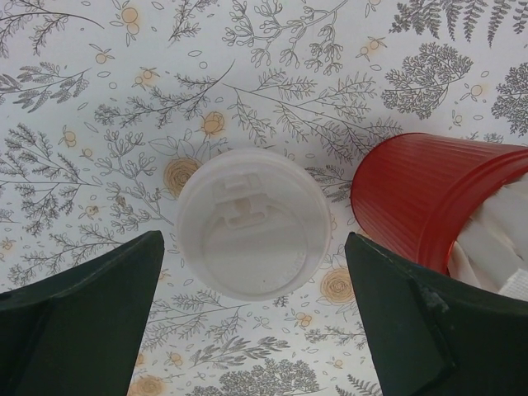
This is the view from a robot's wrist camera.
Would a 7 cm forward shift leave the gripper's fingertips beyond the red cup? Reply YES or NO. YES
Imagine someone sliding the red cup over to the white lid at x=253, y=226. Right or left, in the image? Left
